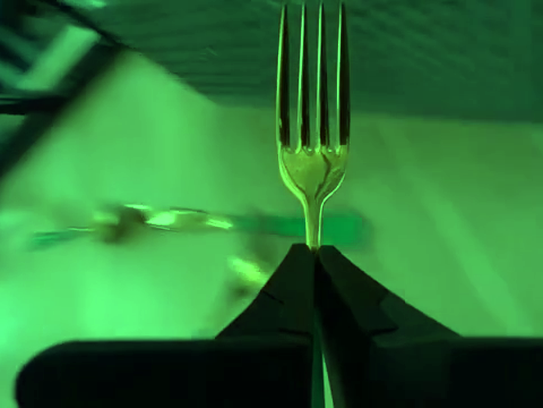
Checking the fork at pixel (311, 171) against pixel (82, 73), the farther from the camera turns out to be pixel (82, 73).
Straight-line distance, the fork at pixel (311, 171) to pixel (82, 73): 51 cm.
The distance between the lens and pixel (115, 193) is 40 cm.
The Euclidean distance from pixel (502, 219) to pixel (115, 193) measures 35 cm.
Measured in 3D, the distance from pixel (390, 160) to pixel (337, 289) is 17 cm.
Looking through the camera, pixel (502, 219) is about 18 cm away.
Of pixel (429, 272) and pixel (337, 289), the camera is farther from pixel (429, 272).
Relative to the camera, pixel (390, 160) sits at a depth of 23 cm.
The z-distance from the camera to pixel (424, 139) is 22 cm.
